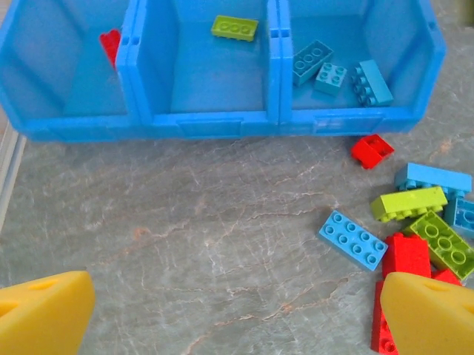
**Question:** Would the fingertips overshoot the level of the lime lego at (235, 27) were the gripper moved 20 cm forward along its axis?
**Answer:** no

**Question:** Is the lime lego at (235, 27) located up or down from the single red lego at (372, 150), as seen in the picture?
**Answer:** up

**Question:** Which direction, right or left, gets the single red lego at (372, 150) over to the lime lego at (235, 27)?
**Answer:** left

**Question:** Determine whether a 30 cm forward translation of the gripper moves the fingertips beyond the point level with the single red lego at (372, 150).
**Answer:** yes

